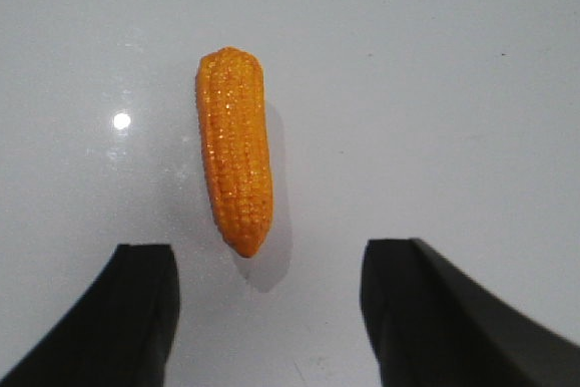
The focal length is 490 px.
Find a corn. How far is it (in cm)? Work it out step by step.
Pixel: (231, 73)
Endpoints: (226, 47), (244, 256)
Apparent size = √((244 − 226)² + (256 − 47)²) = 210 px
Real size ≈ 13.3 cm
Distance = focal length × real size / apparent size = 490 × 13.3 / 210 = 31.0 cm
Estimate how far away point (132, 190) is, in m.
0.323
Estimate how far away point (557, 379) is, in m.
0.066
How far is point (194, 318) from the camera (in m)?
0.290
